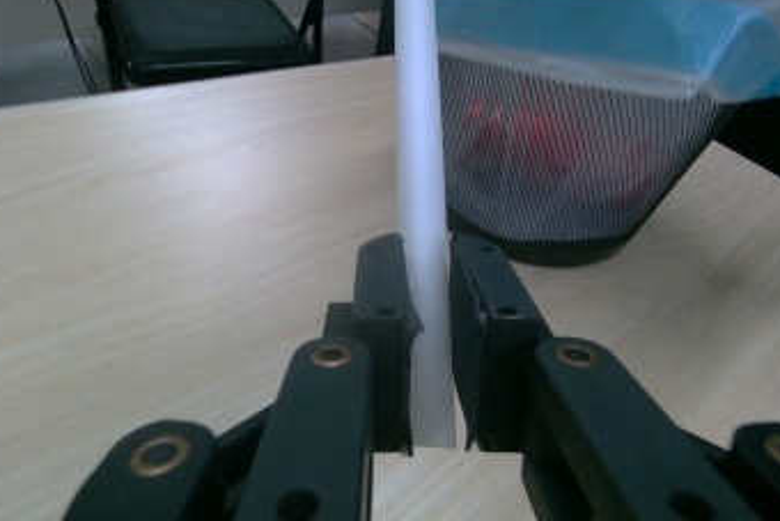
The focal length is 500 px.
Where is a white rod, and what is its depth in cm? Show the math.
Position in the image: (420, 125)
Edge pixels: (399, 210), (442, 208)
Size in the image = √((442 - 399)² + (210 - 208)²) = 43 px
True size ≈ 1.1 cm
Distance from the camera = focal length · true size / size in the image = 500 · 1.1 / 43 = 12.8 cm
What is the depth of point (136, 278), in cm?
27.6
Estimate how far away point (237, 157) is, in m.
0.369
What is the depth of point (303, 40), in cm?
114.0
